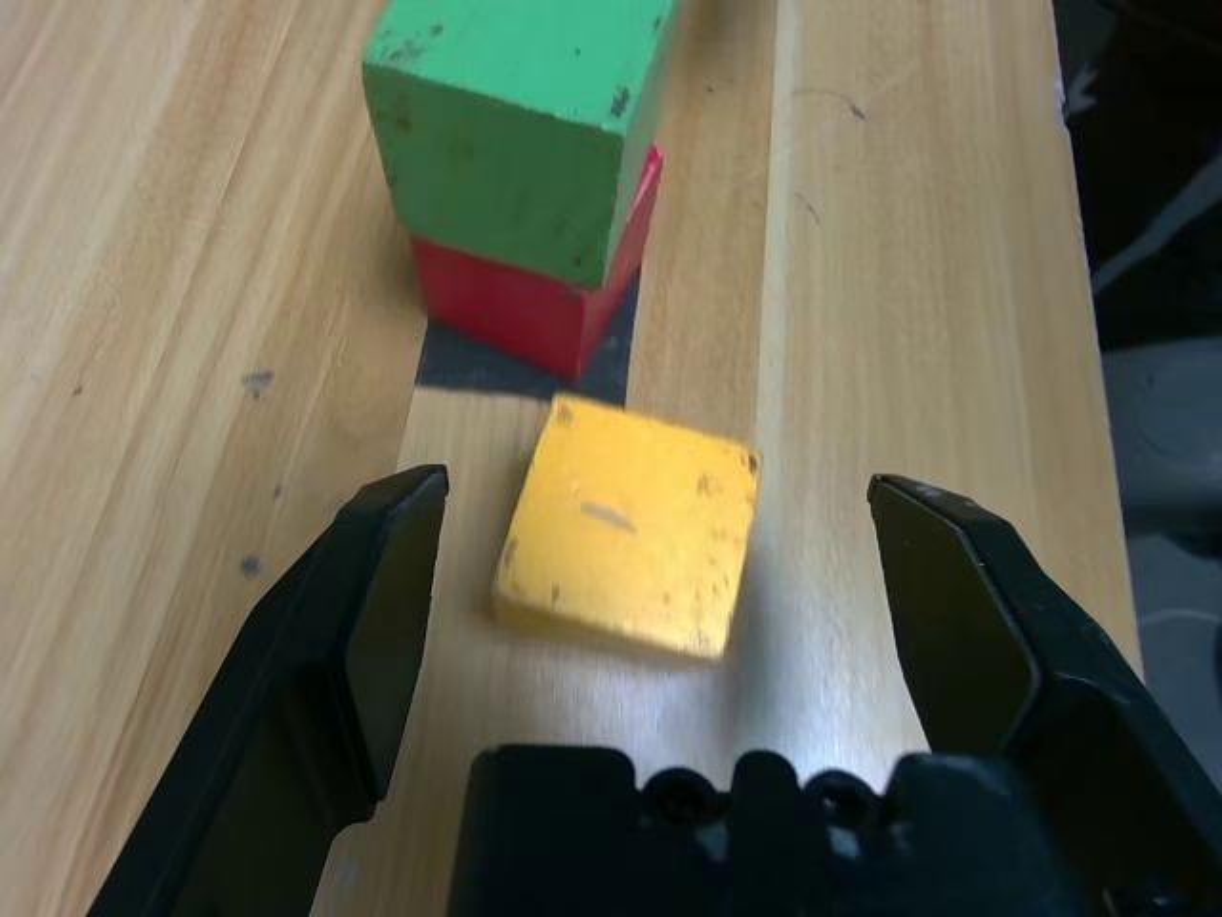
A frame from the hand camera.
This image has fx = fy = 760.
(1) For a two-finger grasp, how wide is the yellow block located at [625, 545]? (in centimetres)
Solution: around 3.9cm
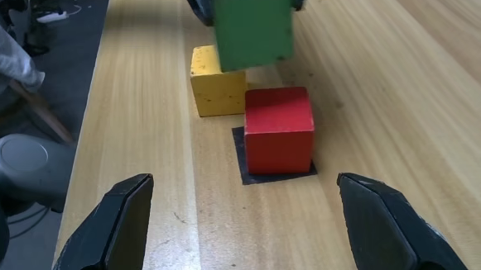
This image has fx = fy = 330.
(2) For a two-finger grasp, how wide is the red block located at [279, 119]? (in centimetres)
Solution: around 3.8cm
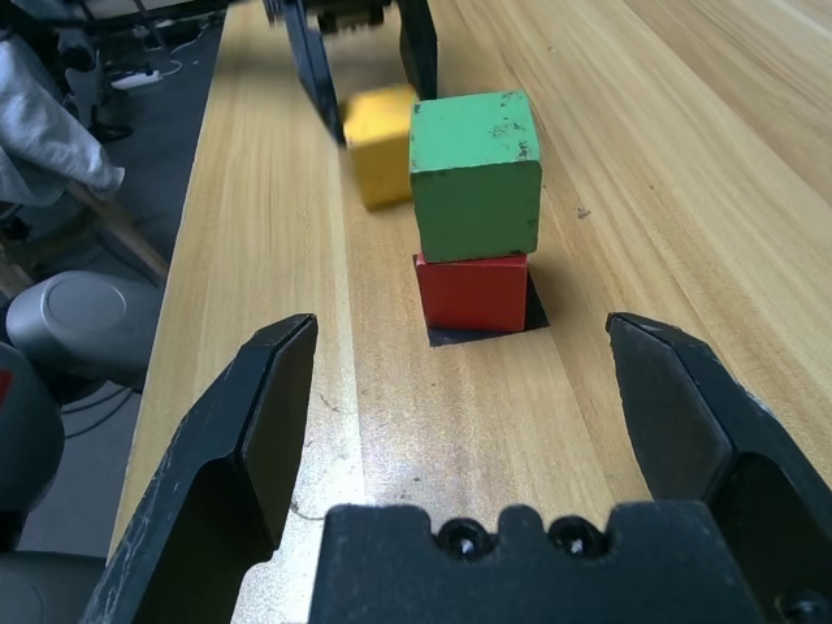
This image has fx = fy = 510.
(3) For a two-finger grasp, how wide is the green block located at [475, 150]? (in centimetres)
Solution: around 3.9cm
